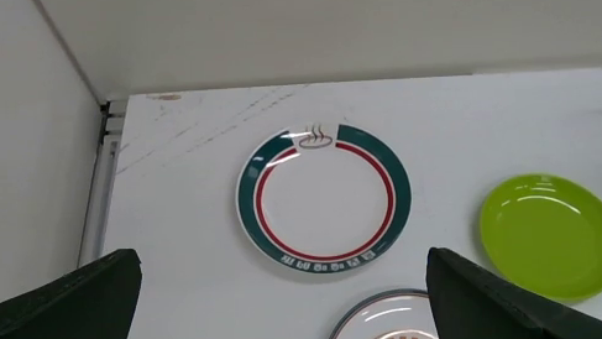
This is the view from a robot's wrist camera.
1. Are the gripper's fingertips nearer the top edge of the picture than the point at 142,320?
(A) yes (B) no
A
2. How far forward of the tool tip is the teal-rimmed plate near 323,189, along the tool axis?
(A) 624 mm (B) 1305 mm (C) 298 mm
C
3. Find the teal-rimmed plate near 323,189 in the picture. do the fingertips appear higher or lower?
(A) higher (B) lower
B
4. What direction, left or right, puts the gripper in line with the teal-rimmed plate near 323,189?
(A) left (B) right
B
